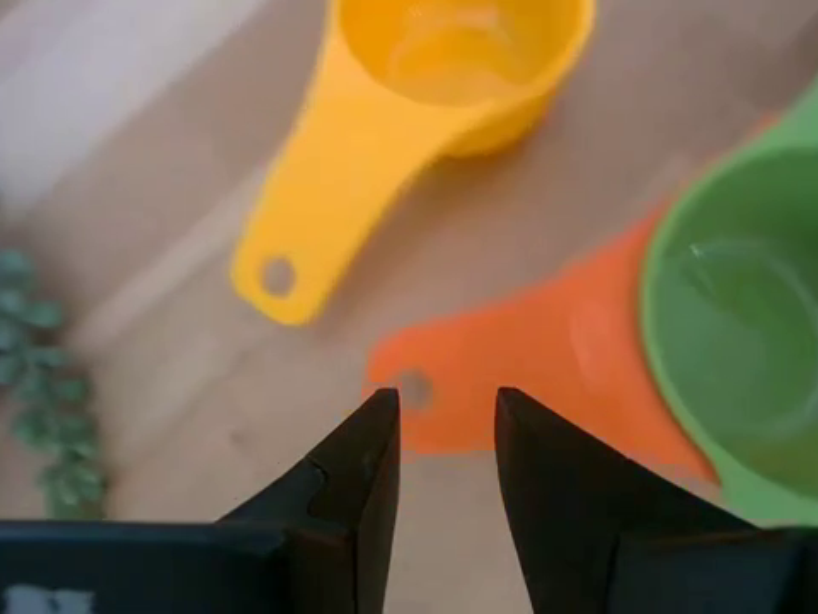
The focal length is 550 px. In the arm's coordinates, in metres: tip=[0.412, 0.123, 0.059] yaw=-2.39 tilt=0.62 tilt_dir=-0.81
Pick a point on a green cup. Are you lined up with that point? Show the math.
Green cup: at (788, 280)
Going straight down, the gripper lands at: (430, 429)
Error right in the image ~ 0.096 m
Error up in the image ~ 0.036 m
Image right, in the arm's axes = (cos(yaw), sin(yaw)) = (cos(-2.39), sin(-2.39)) = (-0.731, -0.683)
Image up, in the arm's axes = (-sin(yaw), cos(yaw)) = (0.683, -0.731)
Move = error right * image right + error up * image up = 0.096 * (-0.731, -0.683) + 0.036 * (0.683, -0.731) = (-0.046, -0.092) m
Goal = tip + move = (0.412, 0.123) + (-0.046, -0.092) = (0.366, 0.031) m
Length of the move = sqrt((-0.046)**2 + (-0.092)**2) = 0.103 m
Lined up (within 0.02 m)? 0.103 >= 0.02, so no
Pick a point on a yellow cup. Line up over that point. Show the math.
Yellow cup: at (440, 74)
Going straight down, the gripper lands at: (430, 429)
Error right in the image ~ 0.005 m
Error up in the image ~ 0.117 m
Image right, in the arm's axes = (cos(yaw), sin(yaw)) = (cos(-2.39), sin(-2.39)) = (-0.731, -0.683)
Image up, in the arm's axes = (-sin(yaw), cos(yaw)) = (0.683, -0.731)
Move = error right * image right + error up * image up = 0.005 * (-0.731, -0.683) + 0.117 * (0.683, -0.731) = (0.076, -0.089) m
Goal = tip + move = (0.412, 0.123) + (0.076, -0.089) = (0.488, 0.034) m
Length of the move = sqrt(0.076**2 + (-0.089)**2) = 0.117 m
Lined up before the move (within 0.02 m)? 0.117 >= 0.02, so no
